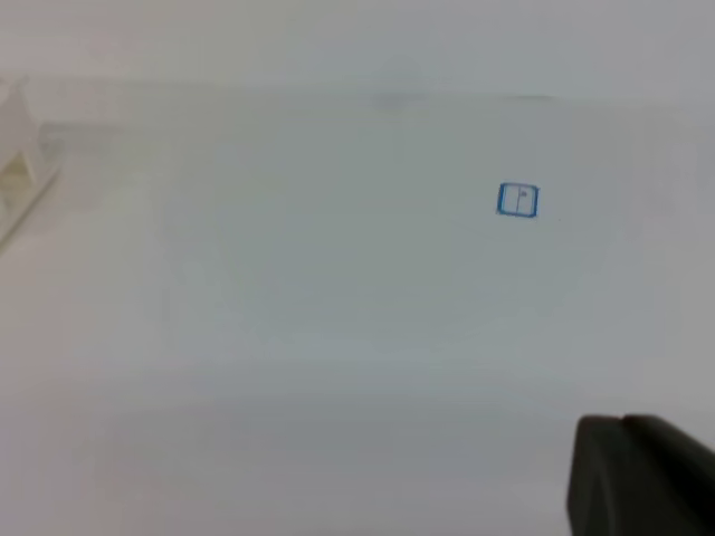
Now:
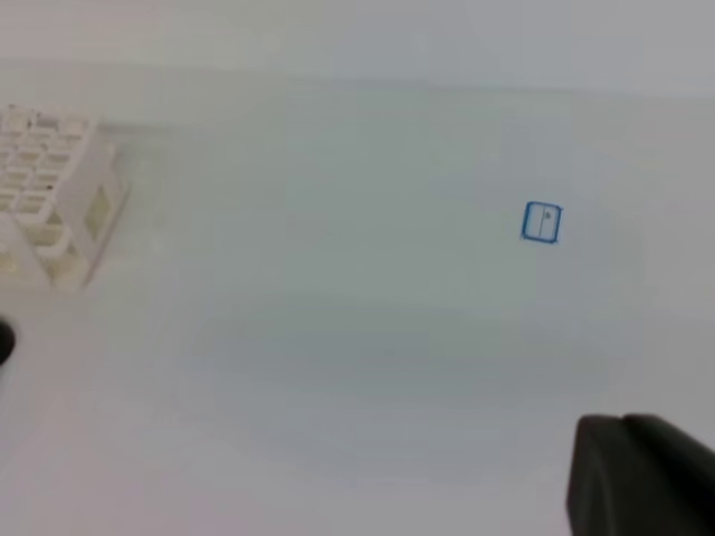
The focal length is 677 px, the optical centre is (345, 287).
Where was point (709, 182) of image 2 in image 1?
[689, 168]
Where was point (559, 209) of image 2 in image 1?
[535, 189]
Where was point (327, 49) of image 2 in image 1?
[281, 61]
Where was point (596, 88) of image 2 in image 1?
[557, 98]
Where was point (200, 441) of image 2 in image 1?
[117, 406]
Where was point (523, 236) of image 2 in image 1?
[498, 211]
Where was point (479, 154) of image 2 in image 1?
[444, 147]
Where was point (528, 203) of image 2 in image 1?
[503, 184]
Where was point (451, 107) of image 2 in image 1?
[412, 112]
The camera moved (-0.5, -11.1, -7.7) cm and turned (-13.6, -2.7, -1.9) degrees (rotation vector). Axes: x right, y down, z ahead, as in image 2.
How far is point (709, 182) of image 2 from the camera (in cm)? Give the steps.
Same point in image 1: (689, 168)
Lens distortion: small
Corrected for the turn = (689, 168) rotated by (13.6, 2.7, 1.9) degrees = (765, -1)
Parallax in y = -1 - 182 = -183 px
Pixels from centre = -1 - 287 = -288 px
Depth = (focal length * move down - pixels from centre * move ahead) / parallax = (677 * (-11.1) - (-288) * (-7.7)) / (-183) = (-7514.7 - 2217.6) / (-183) = -9732.3 / (-183) = 53.2 cm
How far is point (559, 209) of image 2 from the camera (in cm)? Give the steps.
Same point in image 1: (535, 189)
Lens distortion: small
Corrected for the turn = (535, 189) rotated by (13.6, 2.7, 1.9) degrees = (590, 20)
Parallax in y = 20 - 209 = -189 px
Pixels from centre = 20 - 287 = -267 px
Depth = (focal length * move down - pixels from centre * move ahead) / parallax = (677 * (-11.1) - (-267) * (-7.7)) / (-189) = (-7514.7 - 2055.9) / (-189) = -9570.6 / (-189) = 50.6 cm
